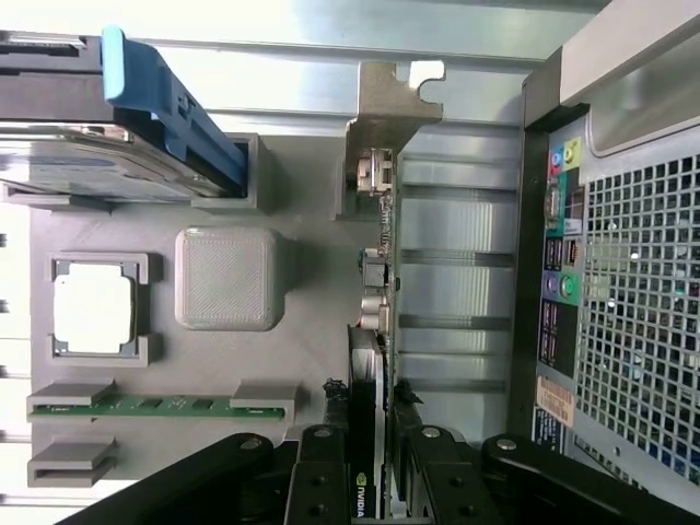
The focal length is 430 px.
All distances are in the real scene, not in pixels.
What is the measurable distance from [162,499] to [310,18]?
0.262 meters

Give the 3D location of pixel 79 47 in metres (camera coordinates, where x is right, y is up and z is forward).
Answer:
(-0.066, 0.054, 0.104)

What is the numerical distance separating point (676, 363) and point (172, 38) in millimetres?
299

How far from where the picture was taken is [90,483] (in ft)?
0.762

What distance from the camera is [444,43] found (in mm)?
259

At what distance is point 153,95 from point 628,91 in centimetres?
19.0

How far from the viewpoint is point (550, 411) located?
0.233m

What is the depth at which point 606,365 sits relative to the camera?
0.190 metres

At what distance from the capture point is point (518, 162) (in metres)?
0.264

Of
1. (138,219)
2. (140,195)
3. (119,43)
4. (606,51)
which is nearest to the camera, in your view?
(119,43)

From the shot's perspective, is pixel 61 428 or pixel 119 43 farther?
pixel 61 428

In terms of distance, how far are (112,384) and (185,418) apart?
0.186 feet

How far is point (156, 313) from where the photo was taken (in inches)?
10.01

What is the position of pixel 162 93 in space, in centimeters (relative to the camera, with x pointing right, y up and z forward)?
(-4.8, 4.5, 10.9)

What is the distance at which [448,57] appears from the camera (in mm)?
260

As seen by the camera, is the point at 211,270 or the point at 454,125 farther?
the point at 454,125

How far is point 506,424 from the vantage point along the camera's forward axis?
0.257 metres

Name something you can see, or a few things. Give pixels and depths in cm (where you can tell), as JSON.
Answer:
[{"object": "silvery metal bracket", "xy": [386, 108]}, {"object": "computer case", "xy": [634, 283], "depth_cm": 17.4}, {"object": "gpu", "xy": [377, 280], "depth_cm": 15.4}, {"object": "raised square block", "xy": [230, 280], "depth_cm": 11.6}, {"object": "parts holder", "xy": [311, 317], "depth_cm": 25.8}]
